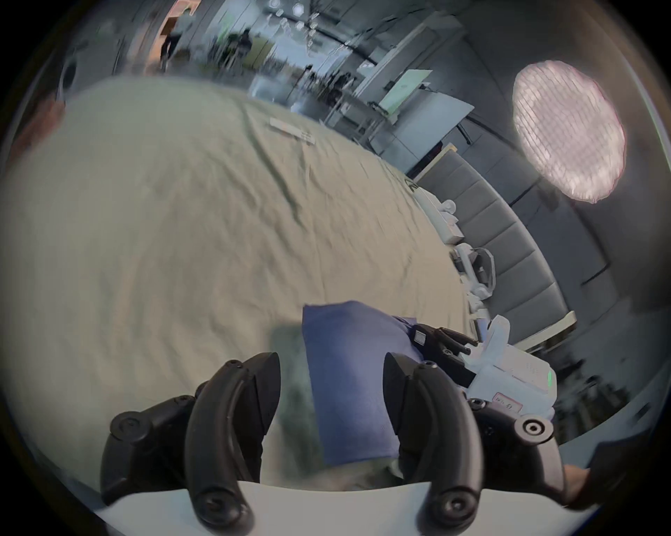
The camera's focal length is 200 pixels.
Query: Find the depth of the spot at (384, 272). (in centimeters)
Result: approx. 35.2 centimeters
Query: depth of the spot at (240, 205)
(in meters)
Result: approx. 0.235 meters
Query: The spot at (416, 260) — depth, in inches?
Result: approx. 18.8 inches
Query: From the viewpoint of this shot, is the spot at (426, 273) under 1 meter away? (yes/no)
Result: yes
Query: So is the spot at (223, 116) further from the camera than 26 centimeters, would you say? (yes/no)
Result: yes
